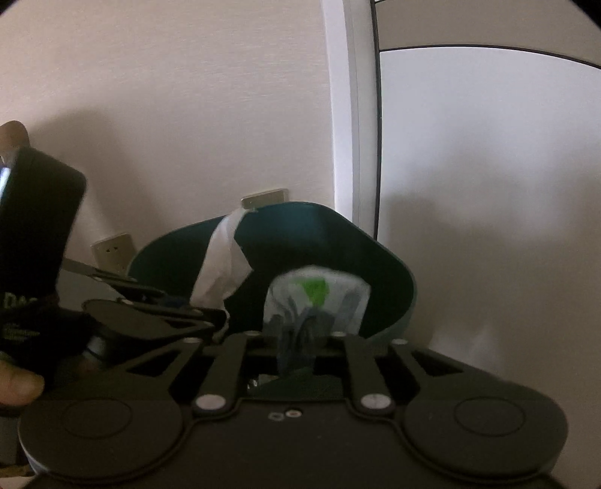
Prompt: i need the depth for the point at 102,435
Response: The depth is 3.8 cm.

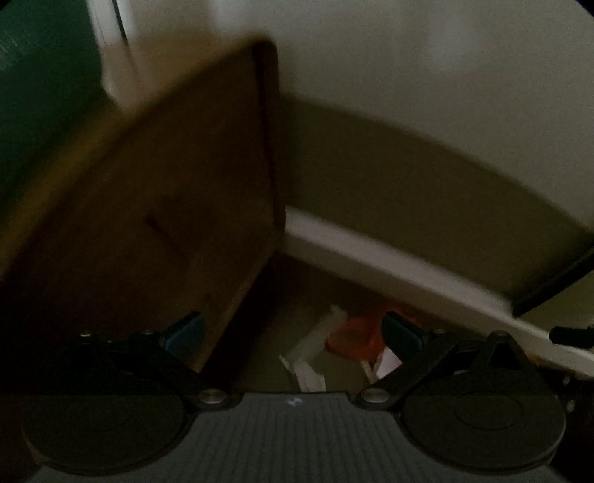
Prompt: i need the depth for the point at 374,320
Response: The depth is 52.4 cm.

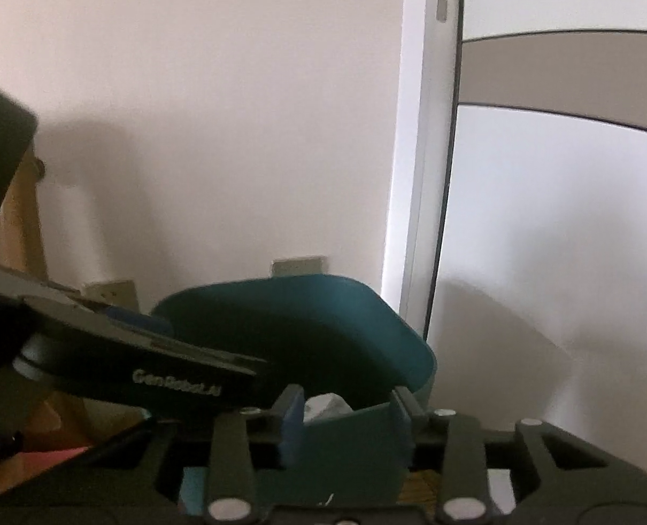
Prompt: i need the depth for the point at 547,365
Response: The depth is 35.4 cm.

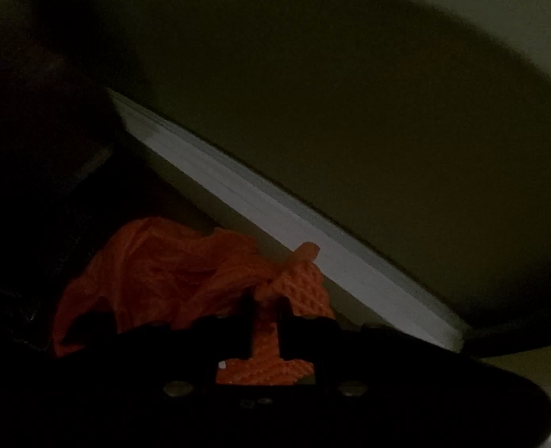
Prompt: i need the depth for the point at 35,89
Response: The depth is 24.2 cm.

